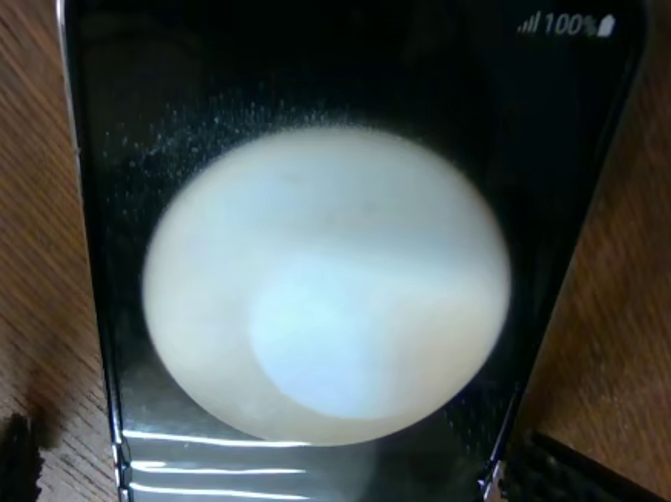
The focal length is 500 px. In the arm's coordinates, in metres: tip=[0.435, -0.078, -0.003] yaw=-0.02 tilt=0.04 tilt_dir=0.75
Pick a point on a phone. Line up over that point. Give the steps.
Phone: pixel (487, 77)
Where the gripper would land: (276, 448)
Gap right in the picture: about 0.029 m
Gap up in the picture: about 0.067 m
Picture right, in the arm's axes = (cos(yaw), sin(yaw)) = (cos(-0.02), sin(-0.02)) = (1.000, -0.020)
Picture up, in the arm's axes = (-sin(yaw), cos(yaw)) = (0.020, 1.000)
Move = gap right * picture right + gap up * picture up = 0.029 * (1.000, -0.020) + 0.067 * (0.020, 1.000) = (0.030, 0.066) m
New position = tip + move = (0.435, -0.078) + (0.030, 0.066) = (0.465, -0.012) m
Length of the move = sqrt(0.030^2 + 0.066^2) = 0.072 m
Lined up before the move (within 0.02 m)? 0.072 >= 0.02, so no
